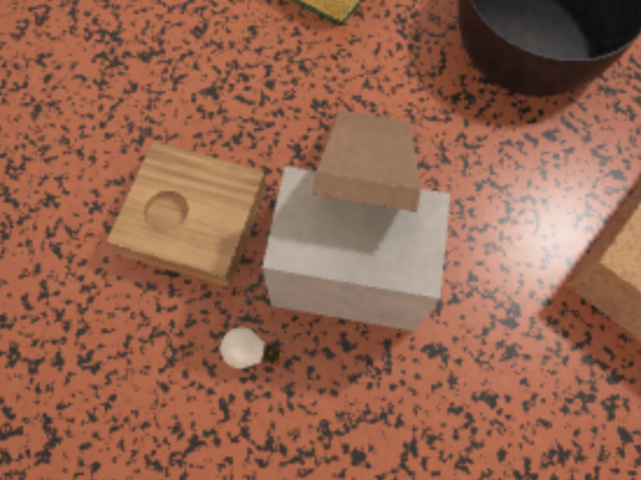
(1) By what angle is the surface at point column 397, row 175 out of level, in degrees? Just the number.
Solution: 46
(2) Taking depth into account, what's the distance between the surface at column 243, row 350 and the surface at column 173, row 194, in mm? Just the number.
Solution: 121
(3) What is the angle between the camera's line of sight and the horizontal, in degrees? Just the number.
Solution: 71
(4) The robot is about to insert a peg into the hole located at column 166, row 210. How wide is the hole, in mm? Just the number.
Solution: 30
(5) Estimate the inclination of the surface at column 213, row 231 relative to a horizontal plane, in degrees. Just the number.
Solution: 0
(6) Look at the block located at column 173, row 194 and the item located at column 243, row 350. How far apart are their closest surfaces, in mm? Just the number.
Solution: 31
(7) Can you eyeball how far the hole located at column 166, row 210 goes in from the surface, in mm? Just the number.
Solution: 8
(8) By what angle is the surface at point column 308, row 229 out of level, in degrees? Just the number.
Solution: 0
